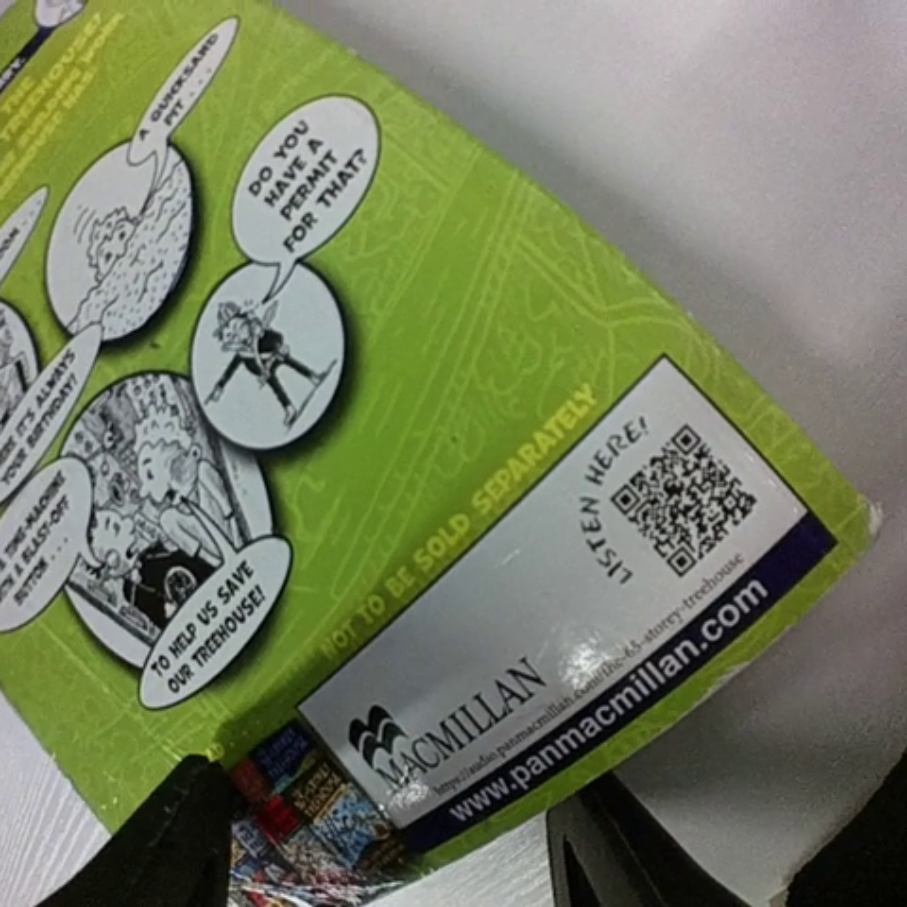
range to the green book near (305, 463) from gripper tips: 5 cm
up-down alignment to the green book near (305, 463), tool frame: 5 cm up
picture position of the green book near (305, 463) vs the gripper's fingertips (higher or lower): higher
